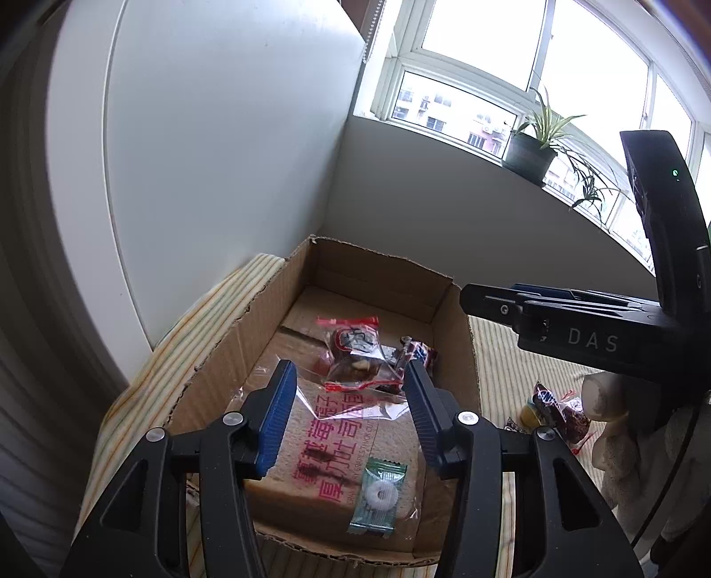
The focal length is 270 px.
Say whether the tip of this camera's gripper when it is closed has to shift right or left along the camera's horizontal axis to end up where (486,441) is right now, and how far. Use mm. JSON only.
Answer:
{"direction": "right", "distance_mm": 39}

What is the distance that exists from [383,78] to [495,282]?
1069mm

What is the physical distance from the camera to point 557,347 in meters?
0.08

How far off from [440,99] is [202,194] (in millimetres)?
1392

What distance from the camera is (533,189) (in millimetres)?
570

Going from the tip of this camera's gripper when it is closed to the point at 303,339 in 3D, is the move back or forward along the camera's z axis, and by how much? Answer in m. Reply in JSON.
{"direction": "forward", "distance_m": 0.114}

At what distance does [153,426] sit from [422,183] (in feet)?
2.30

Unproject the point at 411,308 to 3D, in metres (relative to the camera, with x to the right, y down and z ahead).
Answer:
(0.069, 0.015, 0.300)

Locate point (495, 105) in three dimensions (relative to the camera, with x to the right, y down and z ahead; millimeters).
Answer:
(755, -984, 1015)

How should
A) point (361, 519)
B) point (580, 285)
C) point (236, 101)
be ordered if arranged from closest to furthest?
point (361, 519) < point (236, 101) < point (580, 285)

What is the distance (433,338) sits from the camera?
0.933ft

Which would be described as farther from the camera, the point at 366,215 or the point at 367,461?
the point at 366,215

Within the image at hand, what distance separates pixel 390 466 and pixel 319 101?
0.48 metres

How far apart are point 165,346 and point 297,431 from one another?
0.14 metres

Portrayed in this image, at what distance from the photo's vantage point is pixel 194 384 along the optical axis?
4.97 inches

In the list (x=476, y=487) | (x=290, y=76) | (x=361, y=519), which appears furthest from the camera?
(x=290, y=76)

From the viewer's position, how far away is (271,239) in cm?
40.6

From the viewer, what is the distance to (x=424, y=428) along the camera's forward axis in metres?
0.08

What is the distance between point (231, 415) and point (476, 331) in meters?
0.31

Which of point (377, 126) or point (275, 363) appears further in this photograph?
point (377, 126)

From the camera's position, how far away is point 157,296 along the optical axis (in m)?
0.18

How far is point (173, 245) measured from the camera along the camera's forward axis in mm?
182

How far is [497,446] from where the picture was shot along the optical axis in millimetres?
61

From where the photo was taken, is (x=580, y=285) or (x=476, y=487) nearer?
(x=476, y=487)

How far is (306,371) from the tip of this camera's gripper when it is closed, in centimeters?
10.1

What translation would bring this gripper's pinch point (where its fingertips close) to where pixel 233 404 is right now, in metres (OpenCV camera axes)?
(-0.085, 0.045, 0.045)

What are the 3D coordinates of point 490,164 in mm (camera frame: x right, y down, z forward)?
(354, -331, 569)
